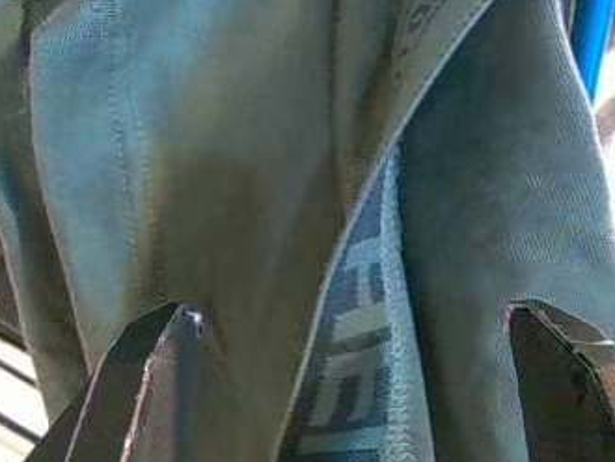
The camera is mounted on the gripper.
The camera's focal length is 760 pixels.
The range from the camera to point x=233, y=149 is 12.9 cm.
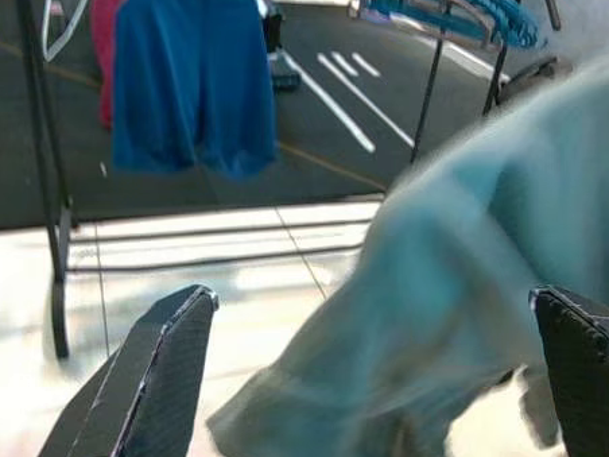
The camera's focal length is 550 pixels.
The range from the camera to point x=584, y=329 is 8.8 cm.
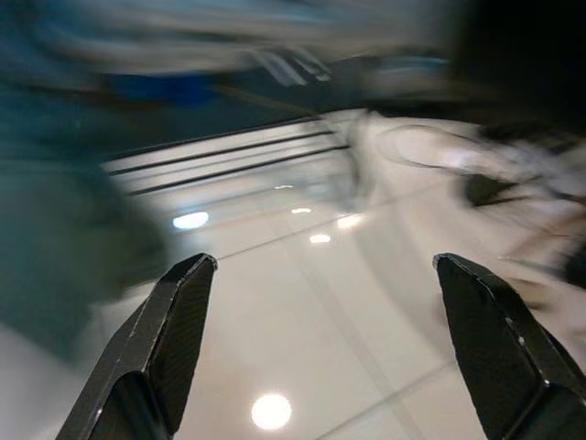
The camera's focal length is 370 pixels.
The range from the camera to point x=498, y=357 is 7.9 cm.
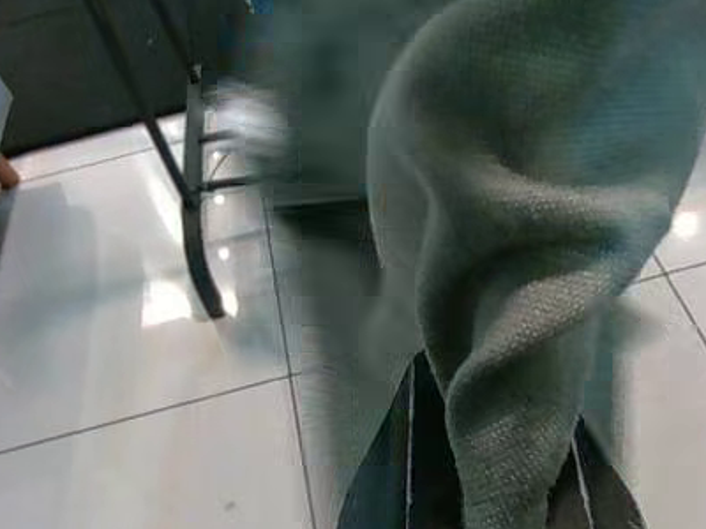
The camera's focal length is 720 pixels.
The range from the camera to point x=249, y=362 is 98.8 cm.
